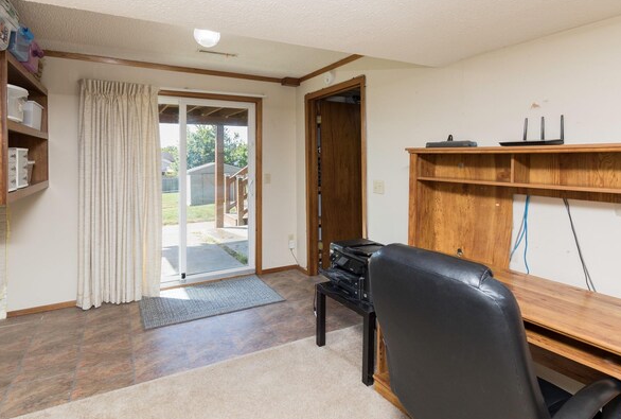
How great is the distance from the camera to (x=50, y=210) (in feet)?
10.8

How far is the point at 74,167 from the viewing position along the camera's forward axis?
335cm

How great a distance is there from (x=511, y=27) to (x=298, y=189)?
9.65 feet

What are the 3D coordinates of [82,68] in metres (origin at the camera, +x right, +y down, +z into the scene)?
(-2.04, -1.26, 3.31)

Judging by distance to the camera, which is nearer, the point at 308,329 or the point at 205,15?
the point at 205,15

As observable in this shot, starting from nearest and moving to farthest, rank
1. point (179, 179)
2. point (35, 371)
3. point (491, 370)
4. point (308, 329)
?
point (491, 370), point (35, 371), point (308, 329), point (179, 179)

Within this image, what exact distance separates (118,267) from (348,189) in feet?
8.49

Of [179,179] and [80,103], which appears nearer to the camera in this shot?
[80,103]

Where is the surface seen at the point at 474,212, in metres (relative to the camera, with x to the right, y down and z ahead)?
(1.05, 0.02, 2.42)

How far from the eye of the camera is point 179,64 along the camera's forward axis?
143 inches

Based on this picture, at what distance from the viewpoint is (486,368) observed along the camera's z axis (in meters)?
1.06

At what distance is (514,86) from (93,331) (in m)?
3.41

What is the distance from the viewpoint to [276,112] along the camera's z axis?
4337mm

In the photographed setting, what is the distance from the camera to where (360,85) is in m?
3.39

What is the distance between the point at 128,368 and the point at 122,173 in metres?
1.78

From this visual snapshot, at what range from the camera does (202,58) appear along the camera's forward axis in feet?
11.4

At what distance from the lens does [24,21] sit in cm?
254

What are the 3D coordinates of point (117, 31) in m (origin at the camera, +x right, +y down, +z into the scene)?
(-1.43, -1.31, 2.74)

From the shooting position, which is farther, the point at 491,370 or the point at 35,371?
the point at 35,371

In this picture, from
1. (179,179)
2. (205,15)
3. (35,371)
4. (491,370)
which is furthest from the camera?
(179,179)

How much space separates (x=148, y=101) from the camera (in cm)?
349

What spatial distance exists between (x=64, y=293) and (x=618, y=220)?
4.08 meters

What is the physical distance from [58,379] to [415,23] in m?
2.84
